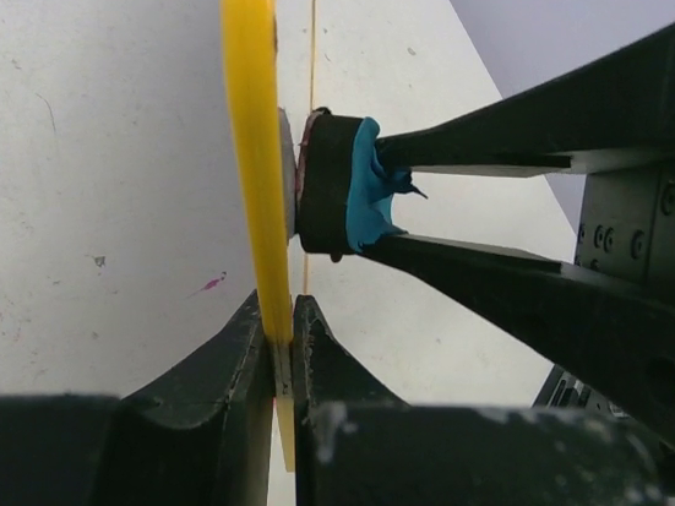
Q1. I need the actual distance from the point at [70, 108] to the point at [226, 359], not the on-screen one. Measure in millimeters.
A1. About 186 millimetres, straight-line.

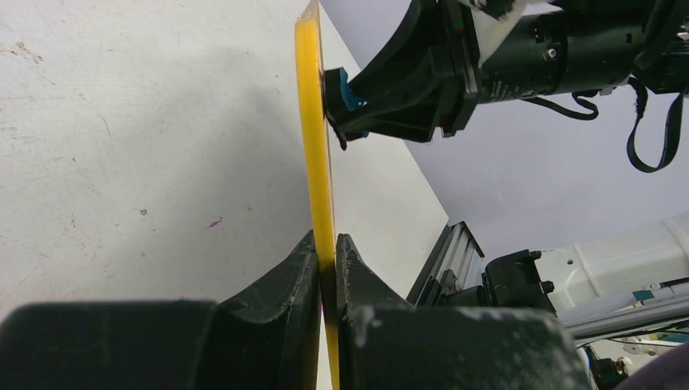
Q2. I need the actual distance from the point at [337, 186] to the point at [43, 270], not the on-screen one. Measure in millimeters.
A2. About 313 millimetres, straight-line.

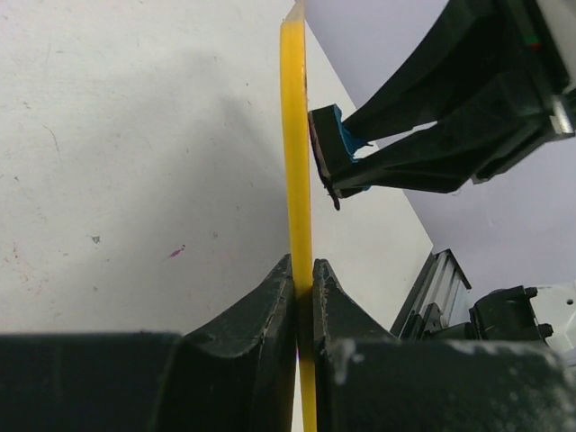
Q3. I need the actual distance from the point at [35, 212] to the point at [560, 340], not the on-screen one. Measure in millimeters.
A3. About 472 millimetres, straight-line.

